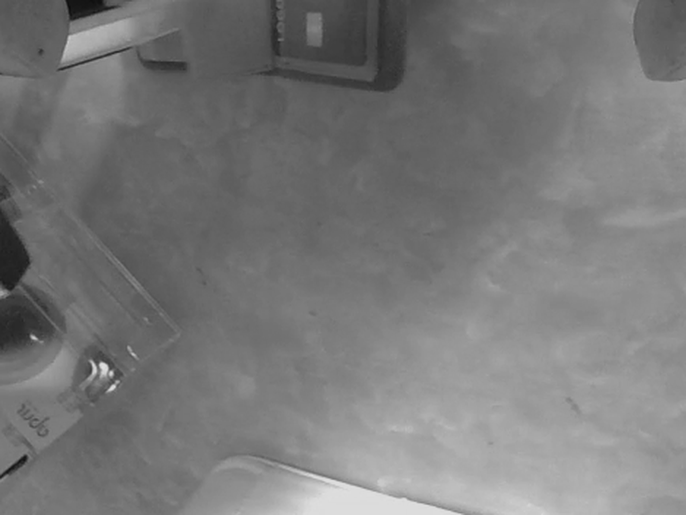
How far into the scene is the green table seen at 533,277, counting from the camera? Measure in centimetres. 22.9 centimeters
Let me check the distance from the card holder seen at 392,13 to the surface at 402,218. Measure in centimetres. 8.5 centimeters
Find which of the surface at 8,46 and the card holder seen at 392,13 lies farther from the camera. The card holder seen at 392,13
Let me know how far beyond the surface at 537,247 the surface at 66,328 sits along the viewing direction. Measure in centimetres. 9.3 centimeters
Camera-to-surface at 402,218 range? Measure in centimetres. 24.3 centimeters
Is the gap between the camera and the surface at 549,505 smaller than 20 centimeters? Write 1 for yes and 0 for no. 0
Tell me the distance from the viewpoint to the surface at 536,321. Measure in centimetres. 23.5 centimeters
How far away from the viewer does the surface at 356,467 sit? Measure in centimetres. 30.9 centimeters
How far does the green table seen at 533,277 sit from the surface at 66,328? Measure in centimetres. 24.6 centimeters
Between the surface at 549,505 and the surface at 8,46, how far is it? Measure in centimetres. 27.8 centimeters
